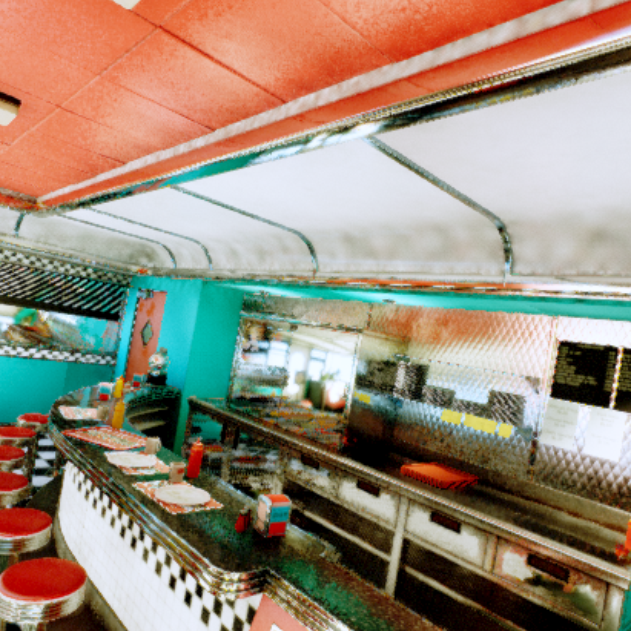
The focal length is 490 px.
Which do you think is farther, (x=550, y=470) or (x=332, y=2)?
(x=550, y=470)

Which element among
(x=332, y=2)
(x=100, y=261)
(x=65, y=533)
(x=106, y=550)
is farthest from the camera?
(x=100, y=261)

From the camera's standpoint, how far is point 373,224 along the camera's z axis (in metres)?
3.95

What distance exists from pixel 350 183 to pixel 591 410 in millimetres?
2488

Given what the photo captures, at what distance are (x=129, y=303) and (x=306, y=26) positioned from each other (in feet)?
24.4

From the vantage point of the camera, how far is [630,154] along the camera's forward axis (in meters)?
2.07

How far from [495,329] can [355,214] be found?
1.69m

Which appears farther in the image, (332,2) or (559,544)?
(559,544)

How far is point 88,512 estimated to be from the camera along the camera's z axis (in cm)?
343

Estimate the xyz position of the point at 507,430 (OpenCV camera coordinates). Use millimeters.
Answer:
(1519, 914, 3818)

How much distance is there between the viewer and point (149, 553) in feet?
8.94

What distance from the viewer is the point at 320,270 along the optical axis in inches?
190

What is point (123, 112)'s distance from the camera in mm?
2902

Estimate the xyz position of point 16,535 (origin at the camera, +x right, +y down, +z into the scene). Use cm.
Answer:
(-162, 119, 264)

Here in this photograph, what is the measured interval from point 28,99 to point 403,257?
2758 millimetres

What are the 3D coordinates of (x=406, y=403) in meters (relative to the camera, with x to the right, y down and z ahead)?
(0.92, 0.89, 4.90)

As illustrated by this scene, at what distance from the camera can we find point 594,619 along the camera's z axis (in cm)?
269

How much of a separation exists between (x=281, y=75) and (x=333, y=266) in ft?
8.46

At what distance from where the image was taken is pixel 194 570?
6.69 ft

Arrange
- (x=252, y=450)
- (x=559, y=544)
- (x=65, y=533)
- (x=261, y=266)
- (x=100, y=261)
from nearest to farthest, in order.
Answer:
1. (x=559, y=544)
2. (x=65, y=533)
3. (x=252, y=450)
4. (x=261, y=266)
5. (x=100, y=261)

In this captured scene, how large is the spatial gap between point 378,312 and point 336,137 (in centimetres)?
330

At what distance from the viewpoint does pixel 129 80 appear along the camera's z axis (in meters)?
2.48

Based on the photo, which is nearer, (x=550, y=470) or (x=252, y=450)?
(x=550, y=470)
